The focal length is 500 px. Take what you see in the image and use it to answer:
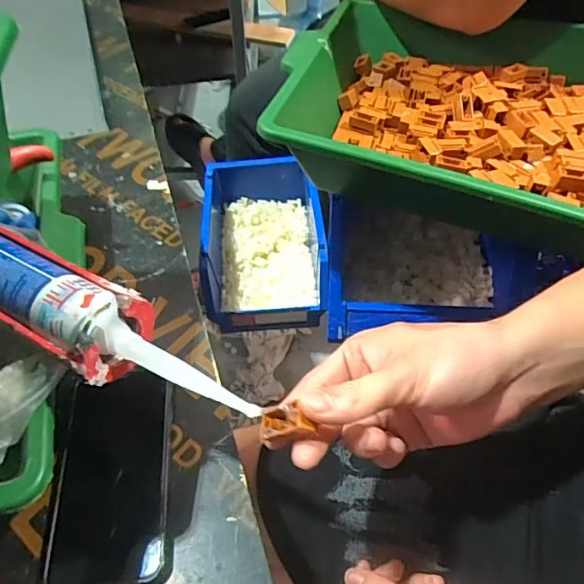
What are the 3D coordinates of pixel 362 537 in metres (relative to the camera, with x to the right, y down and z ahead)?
(0.055, 0.190, 0.390)

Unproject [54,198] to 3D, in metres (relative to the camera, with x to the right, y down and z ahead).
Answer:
(-0.211, -0.083, 0.446)

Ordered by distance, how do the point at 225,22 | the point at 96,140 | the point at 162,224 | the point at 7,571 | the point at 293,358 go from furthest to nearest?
the point at 225,22
the point at 293,358
the point at 96,140
the point at 162,224
the point at 7,571

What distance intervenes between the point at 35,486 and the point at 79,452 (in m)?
0.143

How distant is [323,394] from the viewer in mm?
251

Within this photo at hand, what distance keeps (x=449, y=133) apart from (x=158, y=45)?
3.536 feet

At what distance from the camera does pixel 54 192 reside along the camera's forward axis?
0.451m

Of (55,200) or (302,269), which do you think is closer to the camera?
(55,200)

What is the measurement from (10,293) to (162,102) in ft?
5.439

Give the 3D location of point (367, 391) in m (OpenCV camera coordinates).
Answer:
(0.039, 0.051, 0.257)

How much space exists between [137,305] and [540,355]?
0.239m

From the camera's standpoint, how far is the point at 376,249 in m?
0.640

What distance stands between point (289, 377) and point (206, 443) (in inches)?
31.67

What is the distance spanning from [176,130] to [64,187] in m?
0.900

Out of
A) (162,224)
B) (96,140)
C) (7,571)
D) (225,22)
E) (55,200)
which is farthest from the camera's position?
(225,22)

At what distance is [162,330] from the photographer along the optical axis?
0.460m

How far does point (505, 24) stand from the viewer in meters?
0.602

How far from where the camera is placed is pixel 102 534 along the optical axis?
411 millimetres

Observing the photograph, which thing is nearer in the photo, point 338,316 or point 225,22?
point 338,316

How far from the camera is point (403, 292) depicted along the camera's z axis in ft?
1.963

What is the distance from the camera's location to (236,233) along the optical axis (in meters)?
0.712

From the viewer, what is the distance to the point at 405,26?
644mm
